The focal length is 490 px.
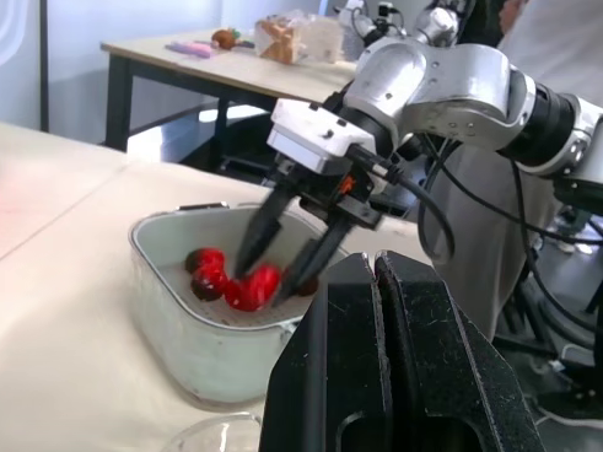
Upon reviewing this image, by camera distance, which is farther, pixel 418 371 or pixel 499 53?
pixel 499 53

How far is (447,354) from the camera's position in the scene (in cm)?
6.2

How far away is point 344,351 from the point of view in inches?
2.48

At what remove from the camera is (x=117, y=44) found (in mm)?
1151

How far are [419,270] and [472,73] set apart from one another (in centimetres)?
26.6

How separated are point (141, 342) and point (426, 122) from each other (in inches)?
10.02

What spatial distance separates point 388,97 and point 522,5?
68.6cm

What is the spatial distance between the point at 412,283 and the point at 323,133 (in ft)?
0.700

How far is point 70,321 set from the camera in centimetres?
36.4

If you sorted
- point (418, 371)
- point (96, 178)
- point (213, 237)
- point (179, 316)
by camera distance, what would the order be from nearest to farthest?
point (418, 371) → point (179, 316) → point (213, 237) → point (96, 178)

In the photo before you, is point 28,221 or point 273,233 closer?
point 273,233

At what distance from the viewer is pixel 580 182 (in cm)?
33.8

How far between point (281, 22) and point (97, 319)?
1257mm

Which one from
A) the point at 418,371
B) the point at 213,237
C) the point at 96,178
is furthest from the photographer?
the point at 96,178

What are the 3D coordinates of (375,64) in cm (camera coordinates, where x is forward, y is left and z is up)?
(32.3, -5.0, 10.9)

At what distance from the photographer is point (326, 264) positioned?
327 millimetres

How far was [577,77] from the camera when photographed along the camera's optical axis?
777 millimetres

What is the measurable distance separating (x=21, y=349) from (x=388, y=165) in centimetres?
27.3

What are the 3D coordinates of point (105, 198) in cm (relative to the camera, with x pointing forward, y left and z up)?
(54.4, 21.6, 3.0)

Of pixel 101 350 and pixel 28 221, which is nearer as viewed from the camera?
pixel 101 350

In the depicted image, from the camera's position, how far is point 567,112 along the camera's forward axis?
328 mm

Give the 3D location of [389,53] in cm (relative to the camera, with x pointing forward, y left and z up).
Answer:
(32.5, -6.0, 11.7)

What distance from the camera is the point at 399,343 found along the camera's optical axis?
0.212ft
